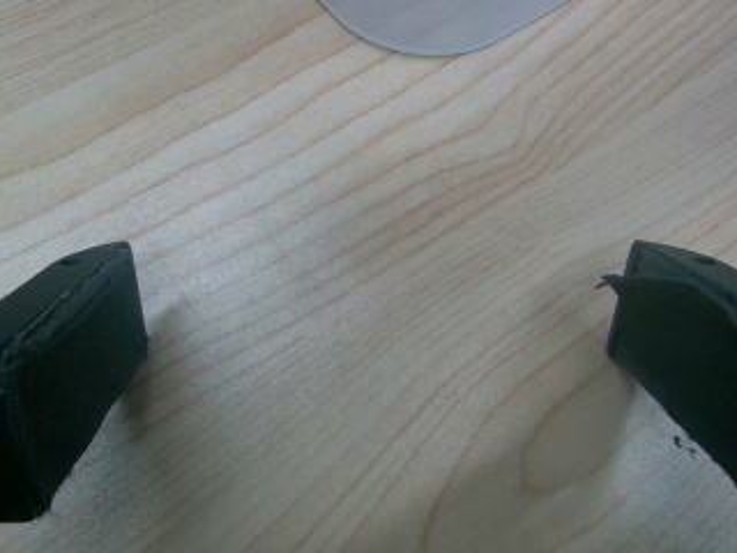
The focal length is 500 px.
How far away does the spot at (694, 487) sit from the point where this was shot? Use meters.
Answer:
0.09m
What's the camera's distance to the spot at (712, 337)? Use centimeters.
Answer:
7cm
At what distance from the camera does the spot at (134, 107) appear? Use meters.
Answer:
0.12m
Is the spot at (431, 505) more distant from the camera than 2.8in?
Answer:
Yes
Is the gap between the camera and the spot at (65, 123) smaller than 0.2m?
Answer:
Yes
